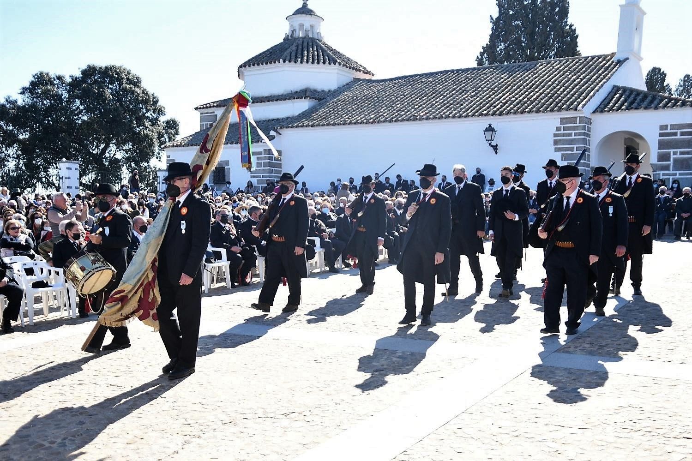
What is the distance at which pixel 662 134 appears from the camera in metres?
23.8

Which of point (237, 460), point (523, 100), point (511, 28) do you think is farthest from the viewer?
point (511, 28)

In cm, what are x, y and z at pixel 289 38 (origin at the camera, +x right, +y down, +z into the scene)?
(-321, -1097, 3822)

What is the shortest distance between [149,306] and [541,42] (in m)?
40.7

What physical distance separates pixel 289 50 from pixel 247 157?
29.0 m

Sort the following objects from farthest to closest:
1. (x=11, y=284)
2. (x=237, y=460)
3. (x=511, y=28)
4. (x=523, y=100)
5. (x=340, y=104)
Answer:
(x=511, y=28), (x=340, y=104), (x=523, y=100), (x=11, y=284), (x=237, y=460)

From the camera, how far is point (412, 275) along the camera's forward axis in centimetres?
812

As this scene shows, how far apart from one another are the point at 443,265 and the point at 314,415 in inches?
151

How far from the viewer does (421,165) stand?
27578 millimetres

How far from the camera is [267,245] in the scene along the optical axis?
30.6 feet

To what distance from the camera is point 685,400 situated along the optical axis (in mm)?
5094

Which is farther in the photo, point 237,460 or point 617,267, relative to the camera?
point 617,267

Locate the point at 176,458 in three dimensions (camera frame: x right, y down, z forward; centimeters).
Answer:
(-106, 143, 421)

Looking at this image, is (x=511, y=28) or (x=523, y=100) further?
(x=511, y=28)

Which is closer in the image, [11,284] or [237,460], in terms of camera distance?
[237,460]

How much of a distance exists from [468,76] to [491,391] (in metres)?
27.1

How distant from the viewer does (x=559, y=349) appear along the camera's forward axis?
6750 mm

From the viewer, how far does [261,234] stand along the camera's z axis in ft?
30.5

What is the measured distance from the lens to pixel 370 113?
2947cm

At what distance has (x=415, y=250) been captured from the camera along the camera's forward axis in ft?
26.5

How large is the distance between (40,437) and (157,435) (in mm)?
802

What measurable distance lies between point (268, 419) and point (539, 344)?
333 cm

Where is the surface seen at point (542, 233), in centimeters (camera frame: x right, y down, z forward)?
(218, 3, 742)
